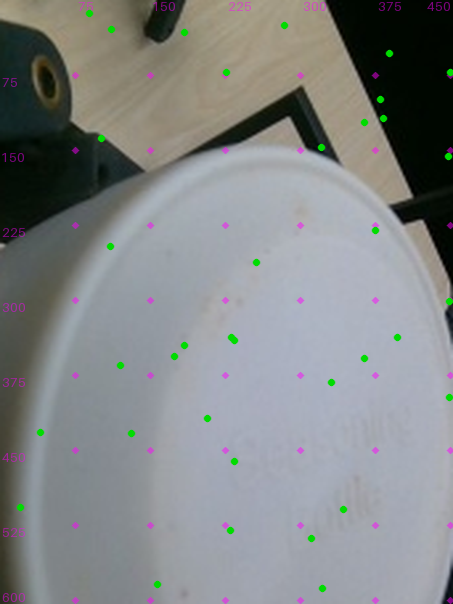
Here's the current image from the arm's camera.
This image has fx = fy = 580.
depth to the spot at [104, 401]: 4.6 centimeters
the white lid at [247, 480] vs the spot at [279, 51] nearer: the white lid at [247, 480]
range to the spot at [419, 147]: 142.5 centimeters
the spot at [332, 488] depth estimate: 6.2 centimeters
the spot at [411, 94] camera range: 136.1 centimeters
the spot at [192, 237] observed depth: 5.3 centimeters
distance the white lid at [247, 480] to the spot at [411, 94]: 144.8 centimeters
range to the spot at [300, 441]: 5.9 centimeters
